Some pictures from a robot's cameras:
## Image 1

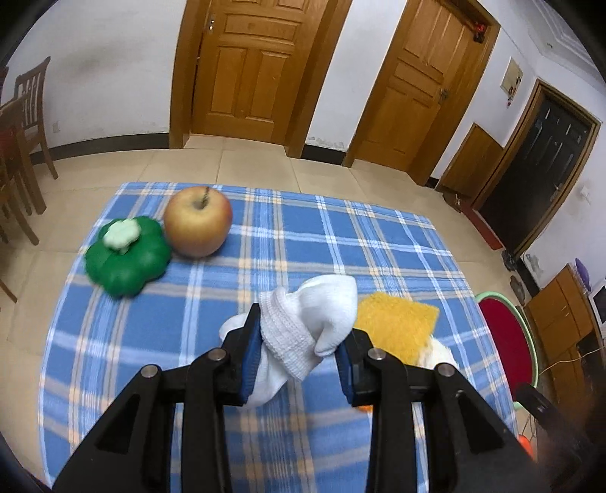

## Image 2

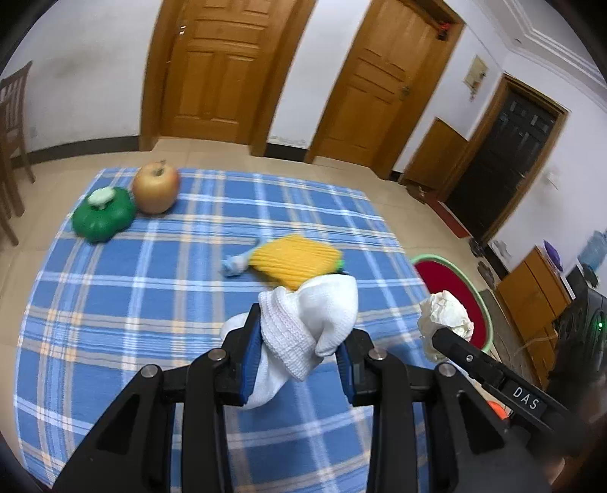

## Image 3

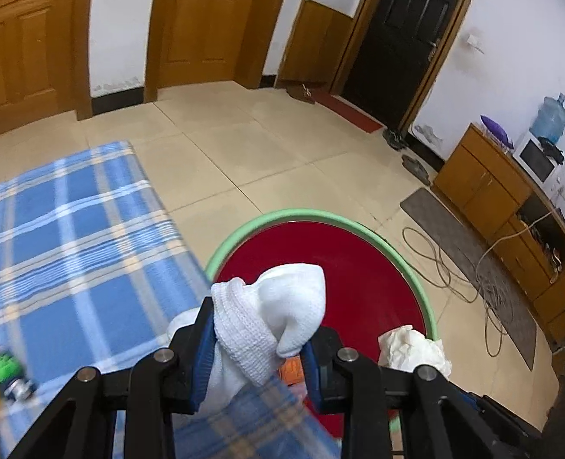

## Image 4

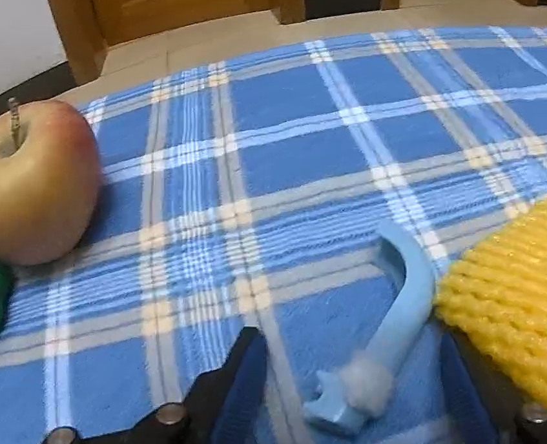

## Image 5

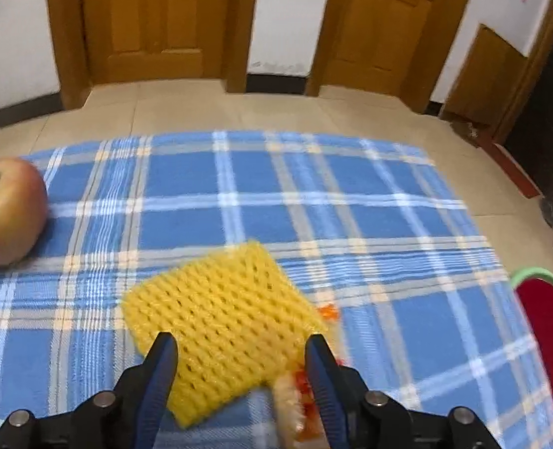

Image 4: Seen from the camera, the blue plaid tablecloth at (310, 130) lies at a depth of 19 centimeters.
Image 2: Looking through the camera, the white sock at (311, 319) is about 10 centimeters away.
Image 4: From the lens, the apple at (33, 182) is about 13 centimeters away.
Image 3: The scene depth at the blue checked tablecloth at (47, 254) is 15 centimeters.
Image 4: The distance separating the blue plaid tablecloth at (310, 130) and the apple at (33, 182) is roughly 13 centimeters.
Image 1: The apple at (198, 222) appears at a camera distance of 19 centimeters.
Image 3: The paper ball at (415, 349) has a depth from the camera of 13 centimeters.
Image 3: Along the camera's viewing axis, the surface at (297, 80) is 220 centimeters out.
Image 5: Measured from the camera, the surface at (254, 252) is 17 centimeters away.
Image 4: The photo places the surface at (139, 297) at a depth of 15 centimeters.
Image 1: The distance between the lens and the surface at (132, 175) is 109 centimeters.
